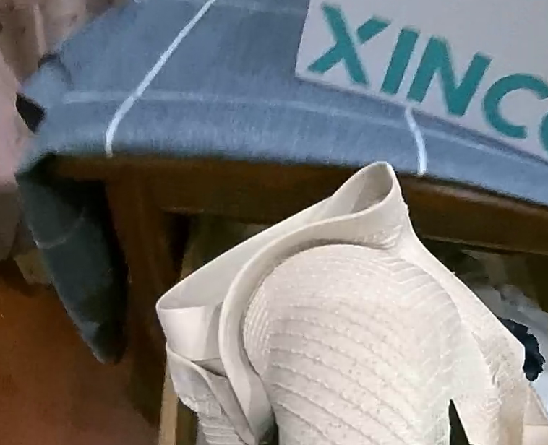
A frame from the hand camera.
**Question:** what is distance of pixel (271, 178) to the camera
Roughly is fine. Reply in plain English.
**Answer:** Seen from the camera, pixel (271, 178) lies at a depth of 20 cm.

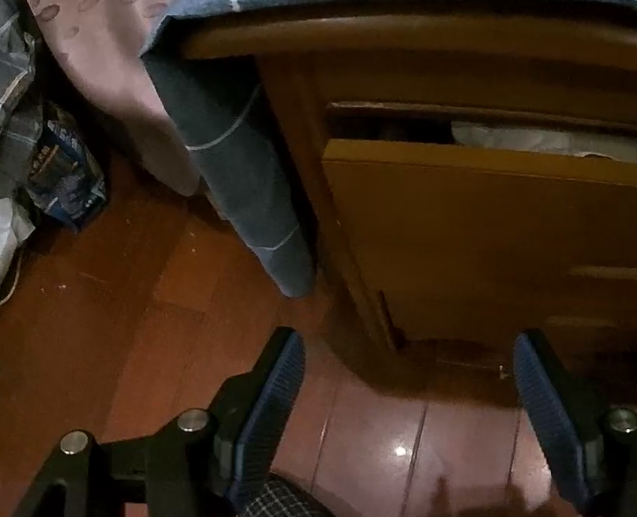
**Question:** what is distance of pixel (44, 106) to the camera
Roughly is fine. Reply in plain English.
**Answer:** Seen from the camera, pixel (44, 106) lies at a depth of 65 cm.

